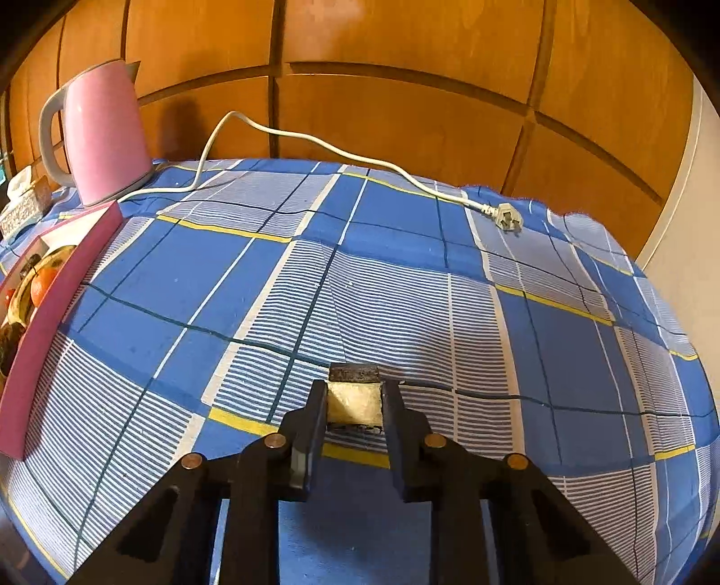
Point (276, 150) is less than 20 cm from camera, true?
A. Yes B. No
B
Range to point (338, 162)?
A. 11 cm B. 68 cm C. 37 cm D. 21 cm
C
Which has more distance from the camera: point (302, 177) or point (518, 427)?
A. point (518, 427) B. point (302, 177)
B
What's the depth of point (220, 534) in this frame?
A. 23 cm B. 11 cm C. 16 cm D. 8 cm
D
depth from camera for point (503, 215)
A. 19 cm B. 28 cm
B
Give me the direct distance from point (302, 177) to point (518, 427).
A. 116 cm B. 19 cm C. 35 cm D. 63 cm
C
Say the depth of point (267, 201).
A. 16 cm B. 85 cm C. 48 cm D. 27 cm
D
